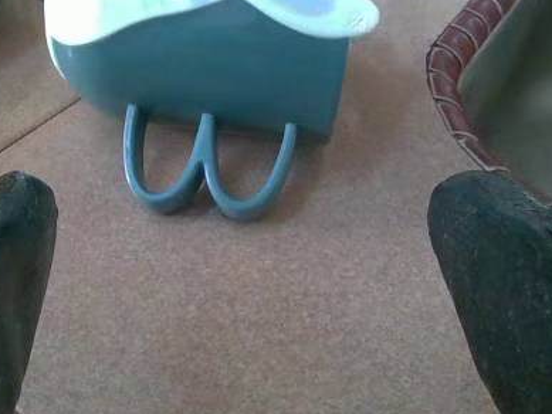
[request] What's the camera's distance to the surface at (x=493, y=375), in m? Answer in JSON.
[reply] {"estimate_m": 0.09}
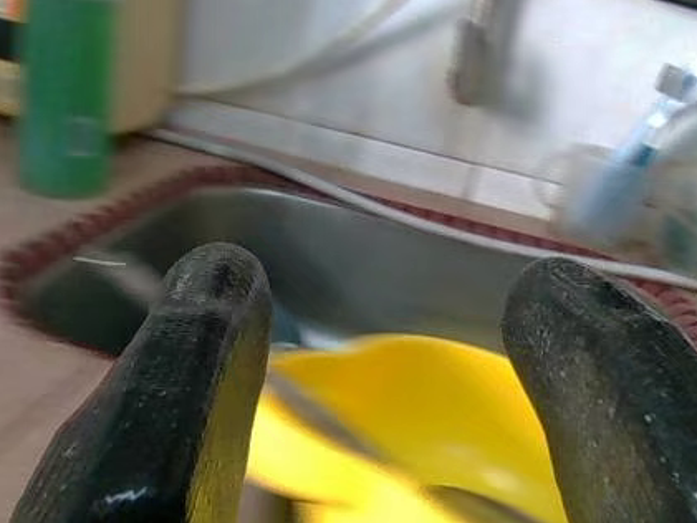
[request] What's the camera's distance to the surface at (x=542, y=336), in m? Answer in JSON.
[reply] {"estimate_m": 0.09}
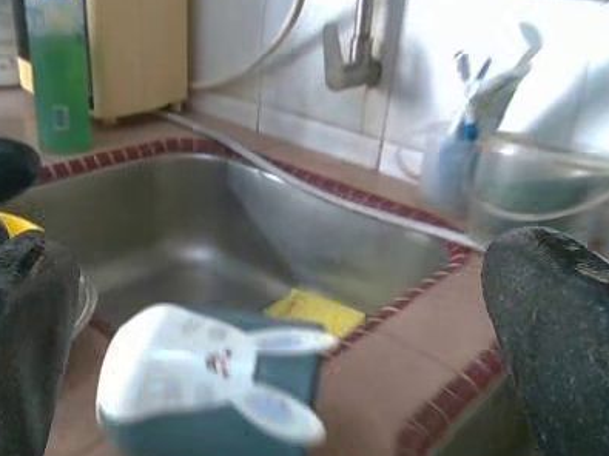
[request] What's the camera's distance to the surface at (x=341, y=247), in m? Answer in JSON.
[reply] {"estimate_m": 0.68}
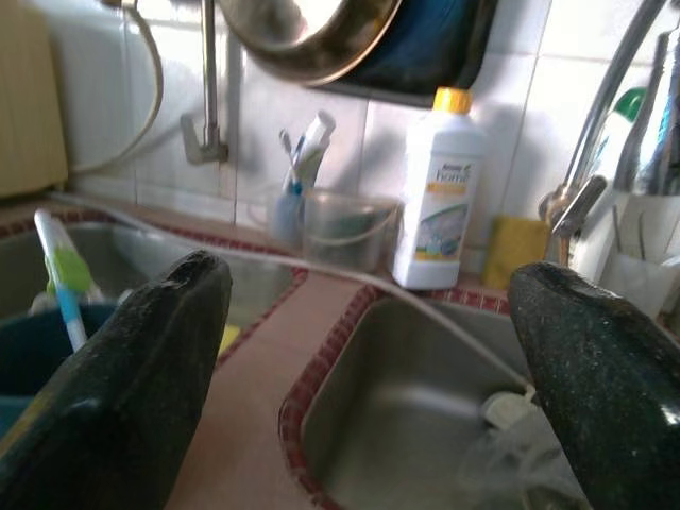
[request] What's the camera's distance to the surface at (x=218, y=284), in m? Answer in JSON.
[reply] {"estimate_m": 0.09}
